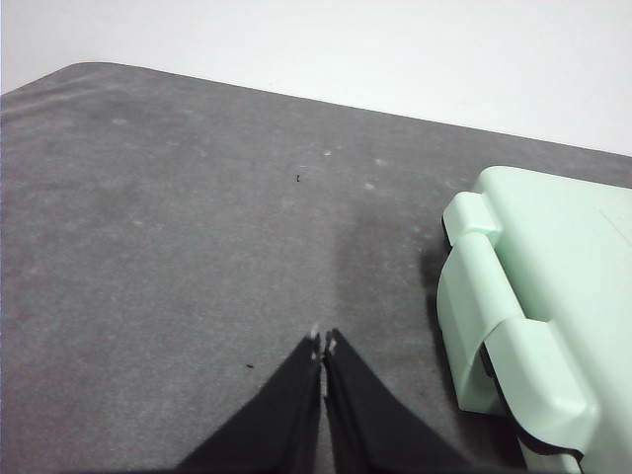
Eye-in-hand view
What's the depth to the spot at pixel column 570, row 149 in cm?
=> 68.3
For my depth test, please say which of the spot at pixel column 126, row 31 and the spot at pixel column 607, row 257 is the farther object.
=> spot at pixel column 126, row 31
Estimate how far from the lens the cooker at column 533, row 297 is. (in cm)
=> 22.3
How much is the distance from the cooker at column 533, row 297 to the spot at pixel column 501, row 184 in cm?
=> 10.9
